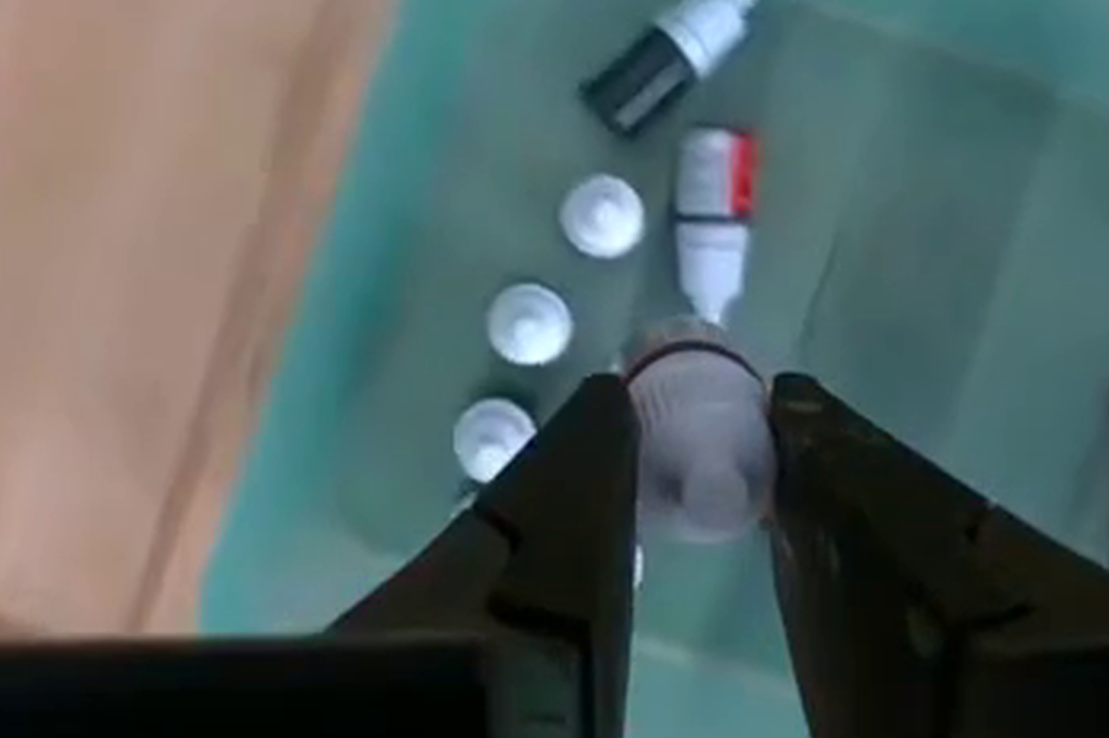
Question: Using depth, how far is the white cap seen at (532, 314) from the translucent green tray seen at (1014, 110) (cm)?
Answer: 13.9 centimetres

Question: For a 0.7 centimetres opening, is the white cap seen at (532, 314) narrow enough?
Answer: no

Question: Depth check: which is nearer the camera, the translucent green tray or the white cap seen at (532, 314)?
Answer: the white cap

